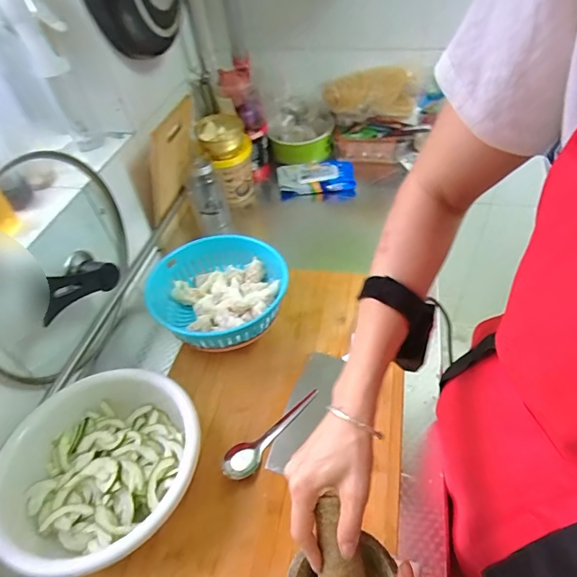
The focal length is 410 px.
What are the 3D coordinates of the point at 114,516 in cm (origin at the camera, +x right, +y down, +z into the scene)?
(-19.9, 26.2, 47.6)

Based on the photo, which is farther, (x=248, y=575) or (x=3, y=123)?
(x=3, y=123)

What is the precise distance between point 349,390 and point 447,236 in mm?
167

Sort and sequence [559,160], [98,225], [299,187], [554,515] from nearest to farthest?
[559,160] < [554,515] < [98,225] < [299,187]

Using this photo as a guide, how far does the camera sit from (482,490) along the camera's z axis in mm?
371

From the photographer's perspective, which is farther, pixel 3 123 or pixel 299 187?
pixel 299 187

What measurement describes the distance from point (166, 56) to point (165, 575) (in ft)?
2.677

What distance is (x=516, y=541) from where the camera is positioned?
31.4 centimetres

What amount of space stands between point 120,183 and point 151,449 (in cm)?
51.1

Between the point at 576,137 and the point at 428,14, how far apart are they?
940 millimetres

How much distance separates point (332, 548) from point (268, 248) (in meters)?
0.470

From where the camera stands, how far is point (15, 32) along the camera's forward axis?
0.610 metres

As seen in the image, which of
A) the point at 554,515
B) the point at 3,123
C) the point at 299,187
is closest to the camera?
the point at 554,515

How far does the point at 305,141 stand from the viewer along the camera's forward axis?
1036 millimetres

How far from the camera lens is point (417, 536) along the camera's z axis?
461mm

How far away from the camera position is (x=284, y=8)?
3.763 ft

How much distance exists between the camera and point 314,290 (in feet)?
2.446

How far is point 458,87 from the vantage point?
0.899 feet

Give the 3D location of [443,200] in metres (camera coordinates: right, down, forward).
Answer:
(0.138, -0.077, 0.363)

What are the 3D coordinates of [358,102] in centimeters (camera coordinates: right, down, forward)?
(15.8, -41.5, 94.6)

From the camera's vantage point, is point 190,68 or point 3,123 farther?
point 190,68

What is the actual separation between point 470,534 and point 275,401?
11.74 inches

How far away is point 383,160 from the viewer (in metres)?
1.051
